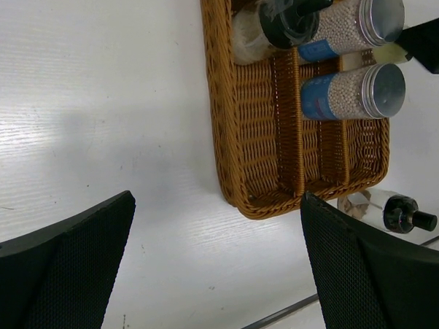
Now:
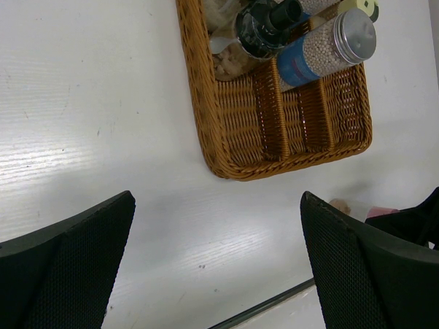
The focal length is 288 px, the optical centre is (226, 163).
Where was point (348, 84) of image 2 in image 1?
hidden
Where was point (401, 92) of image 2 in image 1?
[424, 112]
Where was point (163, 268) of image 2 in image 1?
[176, 290]
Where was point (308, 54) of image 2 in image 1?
[332, 99]
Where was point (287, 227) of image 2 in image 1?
[294, 250]
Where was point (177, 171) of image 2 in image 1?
[194, 201]
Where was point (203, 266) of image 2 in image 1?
[212, 288]
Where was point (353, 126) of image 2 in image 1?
[370, 155]
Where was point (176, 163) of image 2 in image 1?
[194, 193]
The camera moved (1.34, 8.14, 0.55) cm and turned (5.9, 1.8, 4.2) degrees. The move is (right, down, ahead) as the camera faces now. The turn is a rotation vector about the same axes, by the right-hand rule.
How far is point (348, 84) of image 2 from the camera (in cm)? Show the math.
In image 1: hidden, so can't triangulate
Depth by eye ≈ 48.3 cm
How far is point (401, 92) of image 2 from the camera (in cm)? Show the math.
In image 1: (424, 112)
Lens distortion: small
With the camera's turn undone = (424, 112) rotated by (-5.9, -1.8, -4.2) degrees = (405, 129)
Disparity in y = 129 - 92 = 37 px
Pixels from centre = 129 - 163 = -34 px
Depth = (focal length · move down - pixels from centre · move ahead) / disparity = (288 · 8.14 - (-34) · 0.55) / 37 = (2344.32 - (-18.7)) / 37 = 2363.02 / 37 = 63.9 cm
